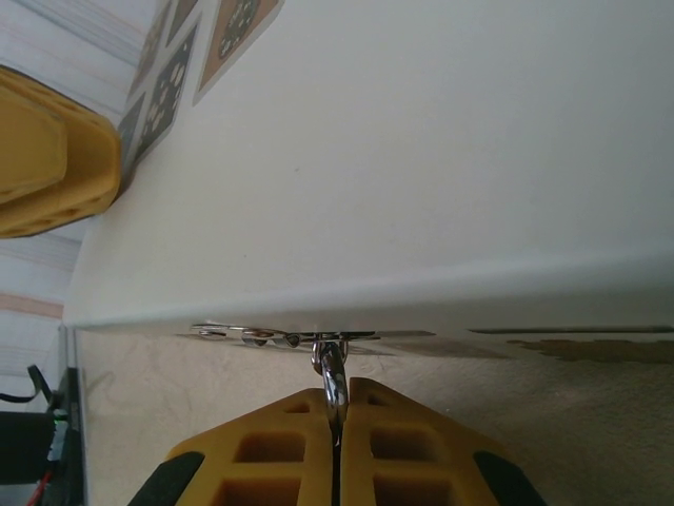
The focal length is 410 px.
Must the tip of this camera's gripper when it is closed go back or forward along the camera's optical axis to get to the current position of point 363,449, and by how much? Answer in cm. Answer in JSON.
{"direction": "back", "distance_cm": 3.0}

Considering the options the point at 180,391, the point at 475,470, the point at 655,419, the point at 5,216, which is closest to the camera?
the point at 475,470

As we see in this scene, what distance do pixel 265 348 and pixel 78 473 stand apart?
0.946ft

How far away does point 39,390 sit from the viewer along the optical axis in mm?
444

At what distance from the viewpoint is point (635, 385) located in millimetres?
84

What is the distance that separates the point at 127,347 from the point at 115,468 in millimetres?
98

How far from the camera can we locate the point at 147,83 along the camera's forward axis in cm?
15.9

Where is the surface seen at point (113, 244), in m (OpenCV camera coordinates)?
(-0.072, -0.002, 0.130)

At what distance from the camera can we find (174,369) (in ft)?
0.876

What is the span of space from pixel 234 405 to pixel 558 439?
151 mm

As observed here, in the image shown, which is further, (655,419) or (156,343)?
(156,343)

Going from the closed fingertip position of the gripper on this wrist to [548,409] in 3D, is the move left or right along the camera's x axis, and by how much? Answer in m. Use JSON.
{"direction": "right", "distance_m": 0.047}

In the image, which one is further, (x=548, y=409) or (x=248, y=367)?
(x=248, y=367)

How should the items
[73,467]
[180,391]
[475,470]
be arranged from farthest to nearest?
[73,467]
[180,391]
[475,470]

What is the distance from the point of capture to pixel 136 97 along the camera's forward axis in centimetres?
17.0

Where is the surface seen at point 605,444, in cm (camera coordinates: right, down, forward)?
(5.5, 4.0, 8.4)

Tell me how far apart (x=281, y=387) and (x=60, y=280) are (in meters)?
0.632

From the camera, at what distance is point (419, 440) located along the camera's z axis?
0.235ft

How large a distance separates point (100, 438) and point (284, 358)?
0.269 m

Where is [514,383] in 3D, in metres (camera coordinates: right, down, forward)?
(0.044, 0.033, 0.102)

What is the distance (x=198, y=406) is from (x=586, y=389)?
0.650ft

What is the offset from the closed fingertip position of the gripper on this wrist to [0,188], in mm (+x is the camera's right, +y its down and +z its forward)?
(-87, -52, 10)

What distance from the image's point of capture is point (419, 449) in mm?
72

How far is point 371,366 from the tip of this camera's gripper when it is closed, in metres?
0.047

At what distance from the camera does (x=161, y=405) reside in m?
0.267

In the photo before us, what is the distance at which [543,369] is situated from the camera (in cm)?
9.8
